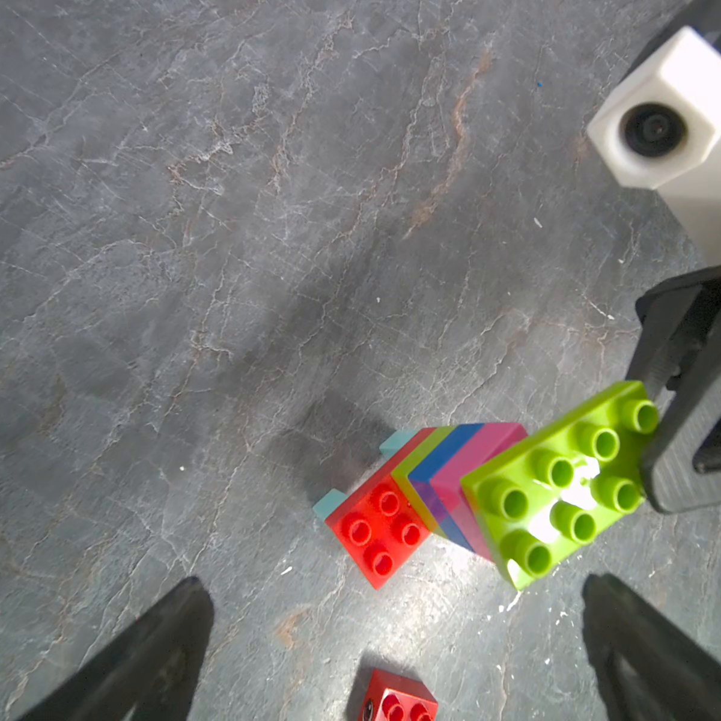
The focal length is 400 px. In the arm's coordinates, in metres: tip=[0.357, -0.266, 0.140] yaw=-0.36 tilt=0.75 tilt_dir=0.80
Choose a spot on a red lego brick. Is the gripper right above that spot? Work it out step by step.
Red lego brick: pixel (378, 527)
Going straight down, the gripper lands at: (331, 532)
Error right in the picture ≈ 0.020 m
Error up in the picture ≈ 0.002 m
Picture right, in the arm's axes = (cos(yaw), sin(yaw)) = (cos(-0.36), sin(-0.36)) = (0.936, -0.352)
Picture up, in the arm's axes = (-sin(yaw), cos(yaw)) = (0.352, 0.936)
Move = error right × picture right + error up × picture up = 0.020 × (0.936, -0.352) + 0.002 × (0.352, 0.936) = (0.019, -0.005) m
New position = tip + move = (0.357, -0.266) + (0.019, -0.005) = (0.376, -0.271) m
Length of the move = √(0.019² + (-0.005)²) = 0.01965 m
Lined up (within 0.02 m)? 0.01965 < 0.02, so yes
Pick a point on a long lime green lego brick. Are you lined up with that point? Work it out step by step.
Long lime green lego brick: pixel (558, 482)
Going straight down, the gripper lands at: (331, 532)
Error right in the picture ≈ 0.049 m
Error up in the picture ≈ 0.022 m
Picture right, in the arm's axes = (cos(yaw), sin(yaw)) = (cos(-0.36), sin(-0.36)) = (0.936, -0.352)
Picture up, in the arm's axes = (-sin(yaw), cos(yaw)) = (0.352, 0.936)
Move = error right × picture right + error up × picture up = 0.049 × (0.936, -0.352) + 0.022 × (0.352, 0.936) = (0.054, 0.003) m
New position = tip + move = (0.357, -0.266) + (0.054, 0.003) = (0.411, -0.263) m
Length of the move = √(0.054² + 0.003²) = 0.054 m
Lined up (within 0.02 m)? 0.054 ≥ 0.02, so no
